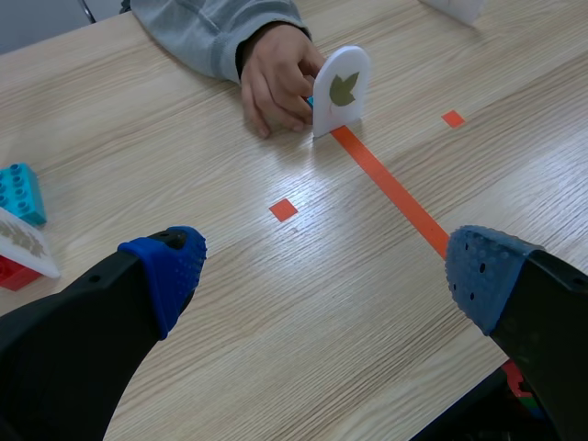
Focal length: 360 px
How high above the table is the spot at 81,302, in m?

0.228m

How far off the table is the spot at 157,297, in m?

0.204m

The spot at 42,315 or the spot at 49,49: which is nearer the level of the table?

the spot at 49,49

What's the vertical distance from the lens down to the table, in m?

0.297m

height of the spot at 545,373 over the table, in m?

0.206m

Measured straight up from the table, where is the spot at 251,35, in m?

0.052m

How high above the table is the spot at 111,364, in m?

0.212m

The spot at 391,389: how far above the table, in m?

0.000m

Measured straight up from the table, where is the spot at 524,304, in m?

0.210m

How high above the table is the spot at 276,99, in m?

0.038m

